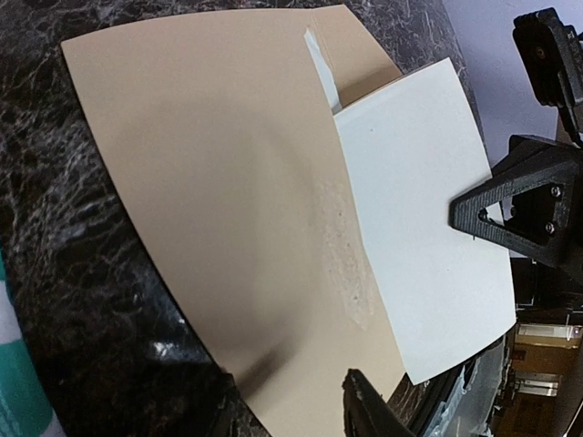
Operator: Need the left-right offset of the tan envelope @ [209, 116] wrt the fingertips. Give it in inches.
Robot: 1.0 inches to the left.
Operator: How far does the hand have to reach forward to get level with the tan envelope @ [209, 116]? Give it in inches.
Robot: 1.4 inches.
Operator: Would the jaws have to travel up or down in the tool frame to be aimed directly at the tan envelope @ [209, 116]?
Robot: Up.
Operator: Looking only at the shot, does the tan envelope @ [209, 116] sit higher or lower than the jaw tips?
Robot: Higher.
